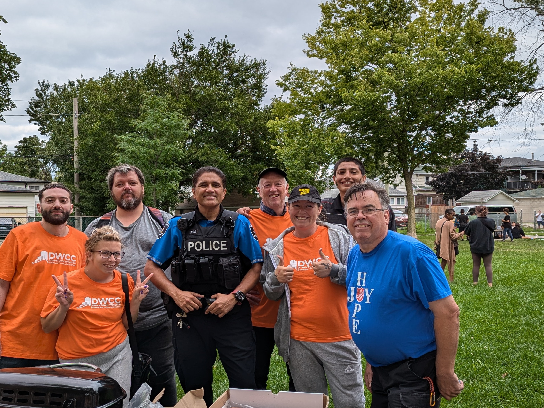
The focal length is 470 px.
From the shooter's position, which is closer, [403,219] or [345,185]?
[345,185]

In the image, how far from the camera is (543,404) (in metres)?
4.93

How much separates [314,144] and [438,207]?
113 feet

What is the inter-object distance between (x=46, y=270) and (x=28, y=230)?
35 centimetres

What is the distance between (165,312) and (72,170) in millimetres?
32551

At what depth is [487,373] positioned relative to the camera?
19.3 ft

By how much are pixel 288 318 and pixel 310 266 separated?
0.41 meters

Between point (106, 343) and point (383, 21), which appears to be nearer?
point (106, 343)

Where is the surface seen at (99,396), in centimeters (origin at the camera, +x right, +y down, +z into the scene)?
(-84, 94, 218)

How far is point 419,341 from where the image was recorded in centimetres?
247

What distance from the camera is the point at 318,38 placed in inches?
989

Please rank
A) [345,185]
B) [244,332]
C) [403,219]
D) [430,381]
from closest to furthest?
[430,381] < [244,332] < [345,185] < [403,219]

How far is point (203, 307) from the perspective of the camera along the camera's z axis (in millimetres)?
3286

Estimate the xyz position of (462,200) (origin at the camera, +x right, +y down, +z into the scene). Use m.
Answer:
(24.20, -0.39, 62.67)

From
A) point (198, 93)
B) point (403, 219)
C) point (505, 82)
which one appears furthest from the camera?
point (403, 219)

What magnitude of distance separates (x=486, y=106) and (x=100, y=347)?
24.6 meters

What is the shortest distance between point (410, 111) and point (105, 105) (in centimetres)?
2167

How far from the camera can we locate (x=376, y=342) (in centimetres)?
251

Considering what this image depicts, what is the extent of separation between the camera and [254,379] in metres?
3.39

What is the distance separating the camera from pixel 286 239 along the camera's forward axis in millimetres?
3487

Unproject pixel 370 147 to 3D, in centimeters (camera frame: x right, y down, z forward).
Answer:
(476, -277, 2368)

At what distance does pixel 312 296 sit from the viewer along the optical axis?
3283 mm

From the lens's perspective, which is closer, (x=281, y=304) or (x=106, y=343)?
(x=106, y=343)
